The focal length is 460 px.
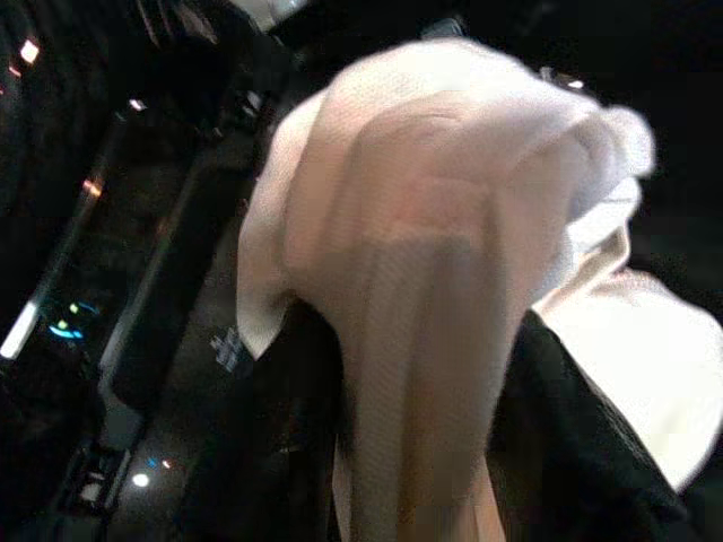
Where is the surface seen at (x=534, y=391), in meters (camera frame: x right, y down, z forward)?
(0.023, 0.016, 0.062)

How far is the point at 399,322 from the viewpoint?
0.062 metres

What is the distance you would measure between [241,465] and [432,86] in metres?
0.079

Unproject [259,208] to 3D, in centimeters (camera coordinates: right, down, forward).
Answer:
(-2.4, -1.4, 10.4)

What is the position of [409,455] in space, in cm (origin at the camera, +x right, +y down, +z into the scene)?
(0.6, 2.6, 6.3)

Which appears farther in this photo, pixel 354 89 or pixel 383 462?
pixel 354 89

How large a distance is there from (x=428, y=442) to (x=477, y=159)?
0.039 meters

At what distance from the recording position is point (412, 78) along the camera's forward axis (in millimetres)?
95

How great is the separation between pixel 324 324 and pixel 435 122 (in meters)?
0.039

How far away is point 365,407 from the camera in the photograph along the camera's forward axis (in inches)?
2.55

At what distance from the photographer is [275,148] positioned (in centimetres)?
10.8

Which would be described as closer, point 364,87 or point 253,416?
point 253,416

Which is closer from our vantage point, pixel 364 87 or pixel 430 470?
pixel 430 470

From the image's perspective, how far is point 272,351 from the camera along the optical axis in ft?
0.219

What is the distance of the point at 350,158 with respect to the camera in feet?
0.260

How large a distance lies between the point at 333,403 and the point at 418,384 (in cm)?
1.3

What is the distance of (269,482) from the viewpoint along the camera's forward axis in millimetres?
57

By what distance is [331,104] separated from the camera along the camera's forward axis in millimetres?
92

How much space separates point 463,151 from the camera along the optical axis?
0.065 meters

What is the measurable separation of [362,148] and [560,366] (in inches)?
1.82

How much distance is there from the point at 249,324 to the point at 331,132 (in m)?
0.045
